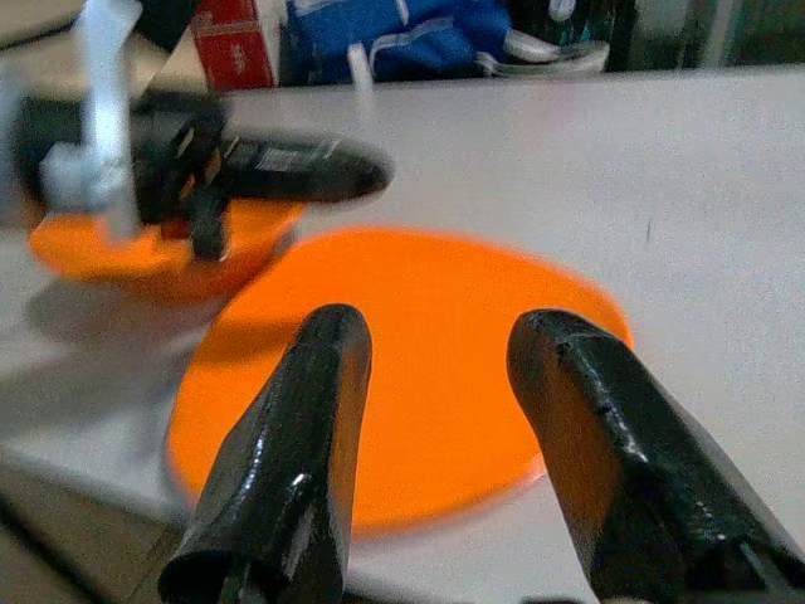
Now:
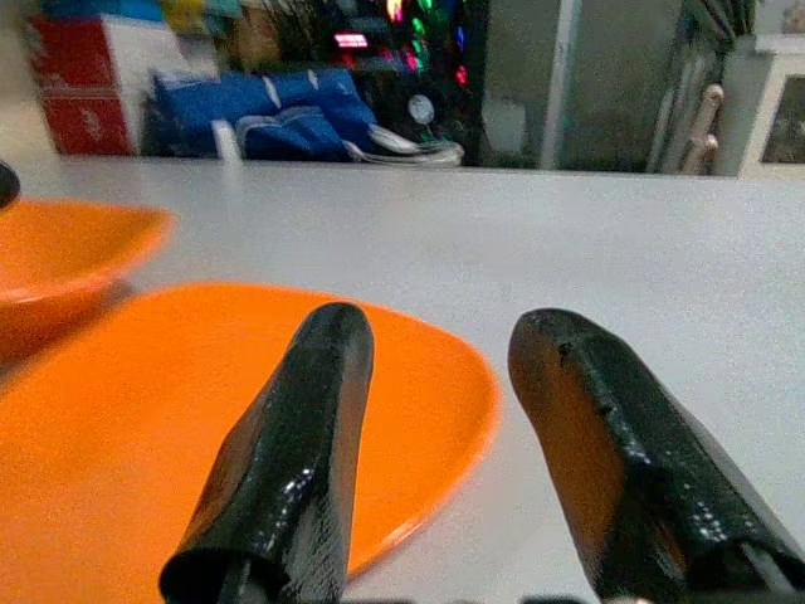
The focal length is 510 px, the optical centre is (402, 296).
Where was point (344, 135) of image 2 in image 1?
[476, 46]
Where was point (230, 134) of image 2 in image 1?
[364, 57]
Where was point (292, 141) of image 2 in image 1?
[422, 59]
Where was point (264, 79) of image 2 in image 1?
out of view
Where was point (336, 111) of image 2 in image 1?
[468, 19]
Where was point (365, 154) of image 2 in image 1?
[498, 65]
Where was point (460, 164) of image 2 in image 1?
[604, 69]
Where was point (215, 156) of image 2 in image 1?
[349, 83]
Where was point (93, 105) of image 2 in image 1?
[237, 39]
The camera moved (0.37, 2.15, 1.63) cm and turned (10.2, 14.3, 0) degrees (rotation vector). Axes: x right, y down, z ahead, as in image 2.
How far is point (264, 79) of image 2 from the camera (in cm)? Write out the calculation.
Match in image 1: out of view, so can't triangulate
Depth by eye: about 80.3 cm
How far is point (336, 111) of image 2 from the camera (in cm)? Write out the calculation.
Match in image 1: (468, 19)
Lens distortion: small
Without the rotation = (468, 19) rotated by (-10.2, -14.3, 0) degrees = (340, 128)
Disparity in y = 128 - 111 = 17 px
Pixels from centre = 128 - 296 = -168 px
Depth = (focal length * move down - pixels from centre * move ahead) / disparity = (510 * 2.15 - (-168) * 1.63) / 17 = (1096.5 - (-273.84)) / 17 = 1370.34 / 17 = 80.6 cm
